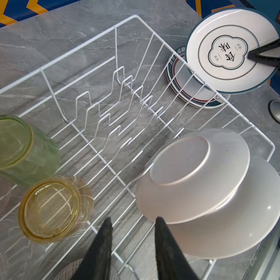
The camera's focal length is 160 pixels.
Q: Say how far the tool tip is from the green tumbler located at 13,150. Measure in cm.
A: 16.9 centimeters
Q: In this image, how far are the gripper's fingertips from the yellow tumbler located at 54,208? Measure in cm.
A: 12.0 centimeters
